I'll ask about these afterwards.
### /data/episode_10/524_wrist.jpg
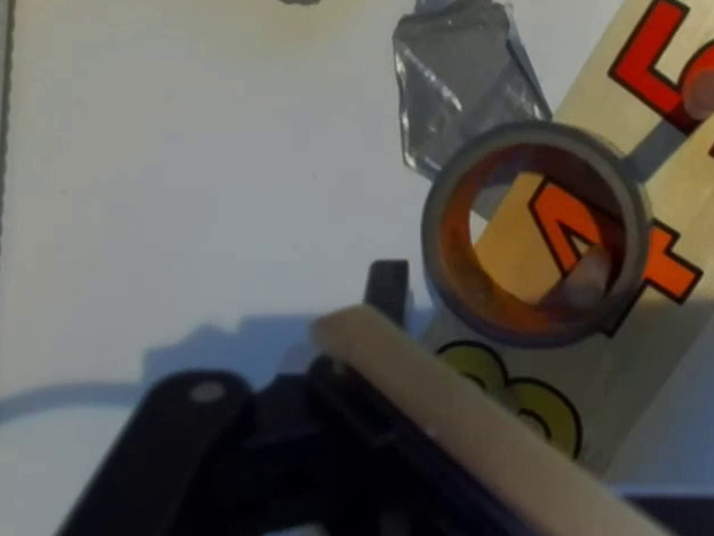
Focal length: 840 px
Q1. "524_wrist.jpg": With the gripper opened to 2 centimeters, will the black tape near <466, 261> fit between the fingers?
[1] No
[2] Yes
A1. 1

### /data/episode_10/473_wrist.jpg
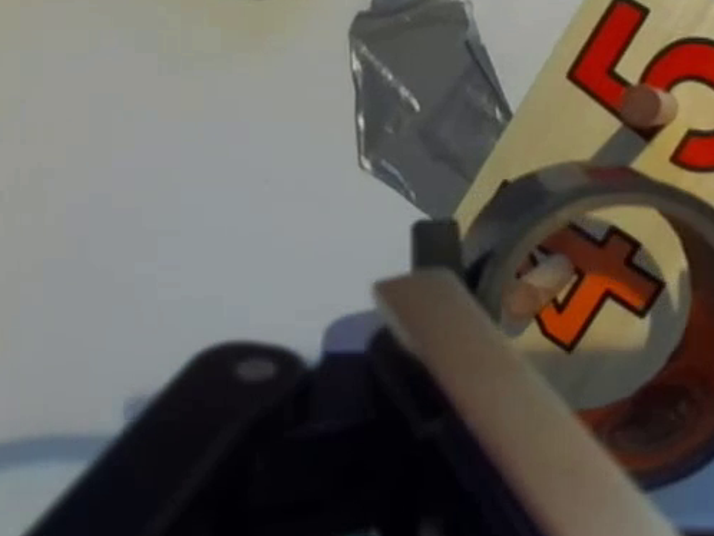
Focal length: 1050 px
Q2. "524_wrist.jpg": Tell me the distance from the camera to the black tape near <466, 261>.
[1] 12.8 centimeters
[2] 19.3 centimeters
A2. 2

